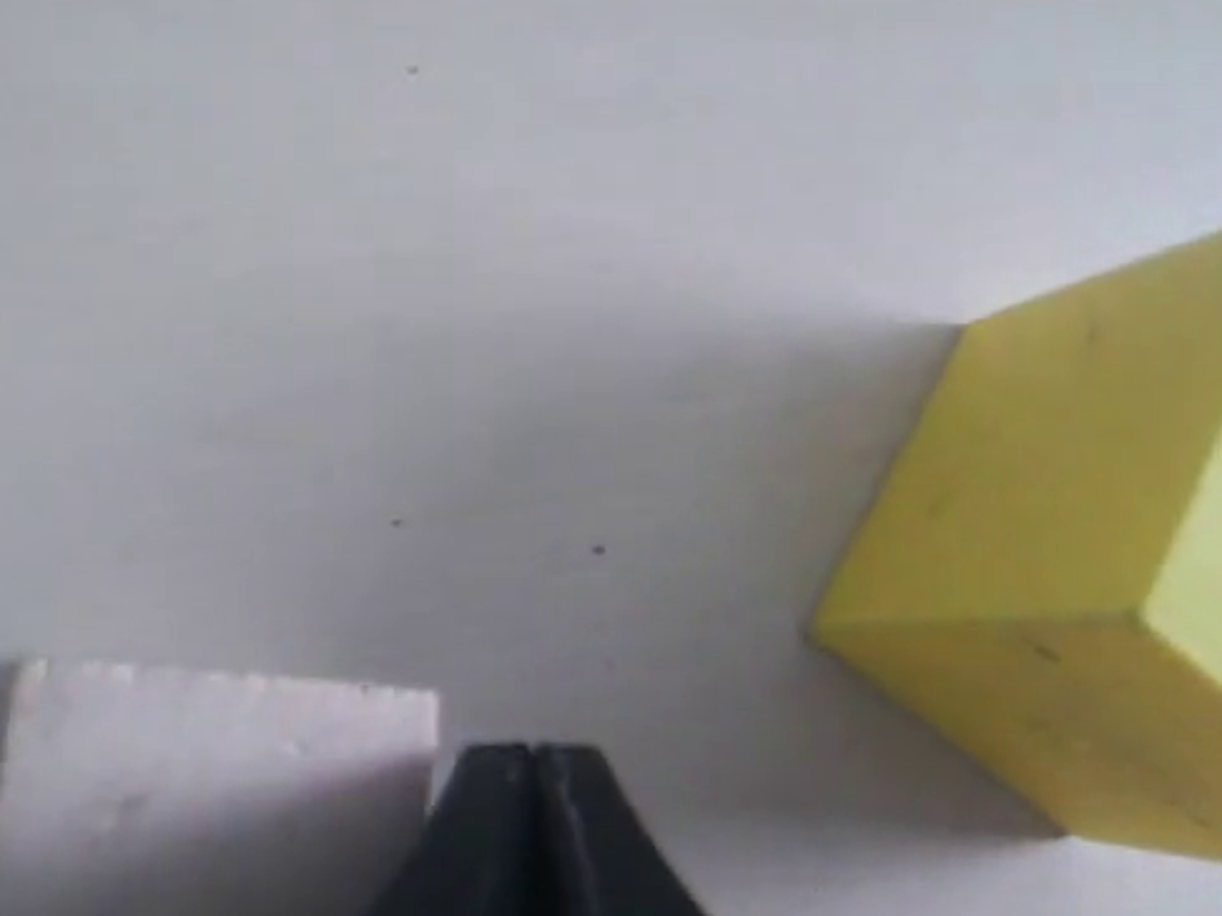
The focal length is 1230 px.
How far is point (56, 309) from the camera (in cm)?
15.0
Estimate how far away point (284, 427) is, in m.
0.159
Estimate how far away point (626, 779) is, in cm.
17.3
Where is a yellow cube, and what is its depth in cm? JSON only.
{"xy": [1090, 570], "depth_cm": 13.8}
